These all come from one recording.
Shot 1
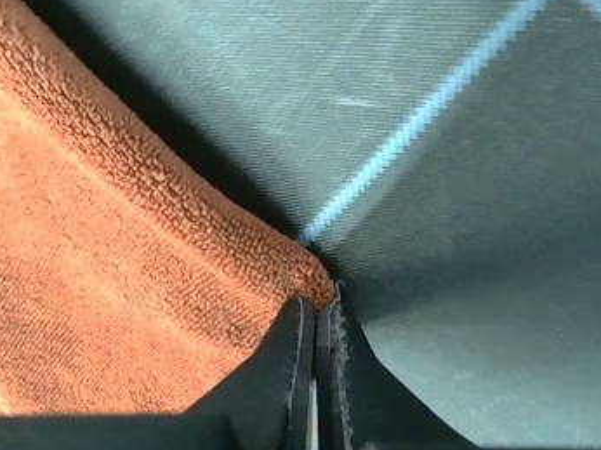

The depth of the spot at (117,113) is 0.137 meters.
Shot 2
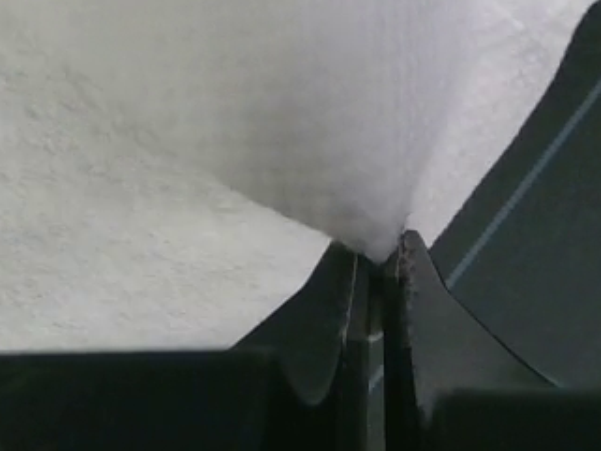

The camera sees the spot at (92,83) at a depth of 0.171 meters.
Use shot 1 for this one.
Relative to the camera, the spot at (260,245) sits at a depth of 0.142 meters.
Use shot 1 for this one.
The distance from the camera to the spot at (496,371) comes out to 0.140 meters.
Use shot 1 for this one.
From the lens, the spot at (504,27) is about 0.101 meters away.
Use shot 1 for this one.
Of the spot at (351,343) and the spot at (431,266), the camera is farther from the spot at (431,266).
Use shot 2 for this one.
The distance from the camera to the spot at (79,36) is 0.163 meters.
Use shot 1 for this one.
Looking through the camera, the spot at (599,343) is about 0.124 meters away.
